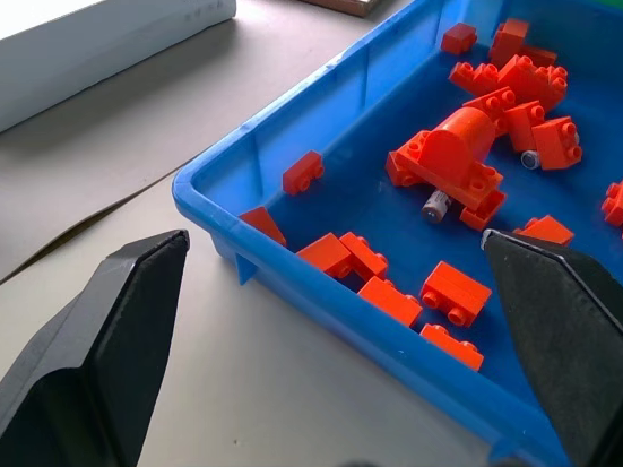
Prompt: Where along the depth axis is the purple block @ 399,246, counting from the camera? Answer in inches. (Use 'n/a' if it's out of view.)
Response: n/a

Prompt: How far are the point at 475,81 and the point at 414,117 from each other? Answer in inches.
Response: 2.0

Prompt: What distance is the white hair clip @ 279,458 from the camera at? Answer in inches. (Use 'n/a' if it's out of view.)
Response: n/a

Prompt: Give the depth of the point at 619,244 relative to the camera. Answer in inches.
Response: 10.4

Prompt: Where in the image can you see the arched block? (Use 'n/a' if it's out of view.)
Response: 455,152

